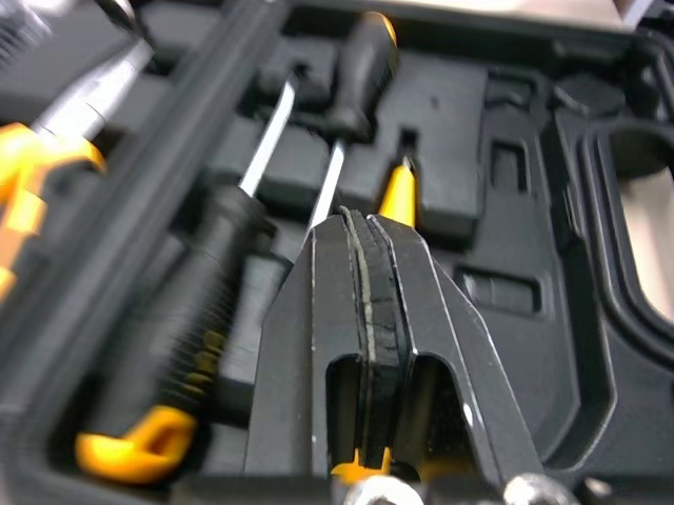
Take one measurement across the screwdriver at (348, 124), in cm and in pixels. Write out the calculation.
True size ≈ 1.9 cm
Endpoints: (326, 116), (370, 133)
Size in pixels = sqrt((370 - 326)^2 + (133 - 116)^2) = 47 px
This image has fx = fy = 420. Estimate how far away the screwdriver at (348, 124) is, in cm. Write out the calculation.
Distance from the camera = focal length * true size / size in pixels = 420 * 1.9 / 47 = 17.0 cm
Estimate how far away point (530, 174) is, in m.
0.17
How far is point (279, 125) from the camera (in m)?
0.17
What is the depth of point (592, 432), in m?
0.10
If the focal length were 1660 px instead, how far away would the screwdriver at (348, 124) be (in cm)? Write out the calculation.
Distance from the camera = focal length * true size / size in pixels = 1660 * 1.9 / 47 = 67.1 cm
